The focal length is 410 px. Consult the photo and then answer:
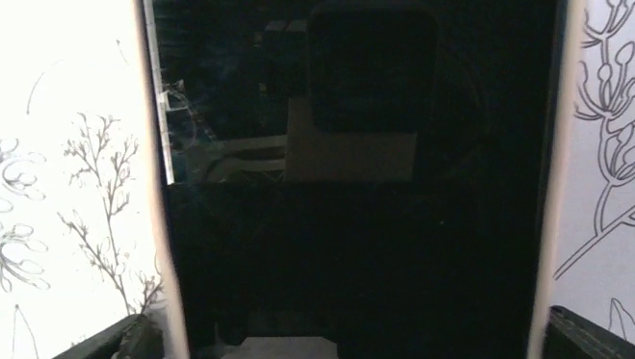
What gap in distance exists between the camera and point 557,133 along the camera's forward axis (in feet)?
0.264

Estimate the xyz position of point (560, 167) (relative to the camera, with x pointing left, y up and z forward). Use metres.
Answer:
(-0.051, 0.002, 0.083)

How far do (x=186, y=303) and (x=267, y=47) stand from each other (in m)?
0.059

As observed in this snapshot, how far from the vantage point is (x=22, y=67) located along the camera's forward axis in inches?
3.32

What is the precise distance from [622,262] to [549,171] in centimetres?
2.9

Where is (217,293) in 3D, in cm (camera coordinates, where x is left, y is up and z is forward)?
(2.2, -2.5, 9.3)

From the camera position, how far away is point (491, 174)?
0.269 feet

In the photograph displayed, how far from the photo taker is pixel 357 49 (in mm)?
78

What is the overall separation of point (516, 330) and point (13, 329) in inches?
4.60

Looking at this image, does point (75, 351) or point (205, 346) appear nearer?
point (75, 351)

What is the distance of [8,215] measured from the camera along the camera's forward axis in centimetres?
9.2

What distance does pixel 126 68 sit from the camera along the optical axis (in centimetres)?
8.3

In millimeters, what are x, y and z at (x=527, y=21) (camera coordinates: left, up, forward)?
(-39, 29, 75)

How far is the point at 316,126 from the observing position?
82mm

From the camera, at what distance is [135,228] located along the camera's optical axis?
92 millimetres

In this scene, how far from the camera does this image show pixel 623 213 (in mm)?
85

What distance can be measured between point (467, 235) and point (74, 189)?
84 mm

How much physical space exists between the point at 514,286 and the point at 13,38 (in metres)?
0.114

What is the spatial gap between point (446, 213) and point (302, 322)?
0.131ft
